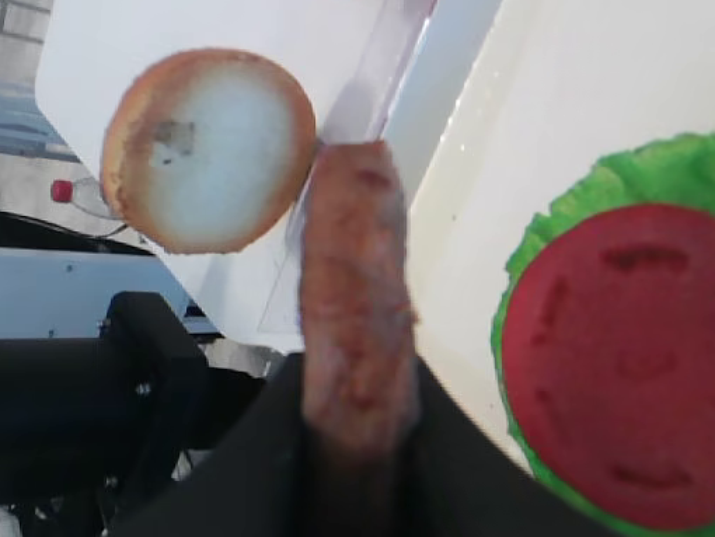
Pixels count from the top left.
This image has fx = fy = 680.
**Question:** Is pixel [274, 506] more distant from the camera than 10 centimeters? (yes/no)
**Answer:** no

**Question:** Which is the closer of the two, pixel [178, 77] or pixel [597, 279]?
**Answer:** pixel [597, 279]

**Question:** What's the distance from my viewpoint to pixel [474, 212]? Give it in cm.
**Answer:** Close to 26.1 centimeters.

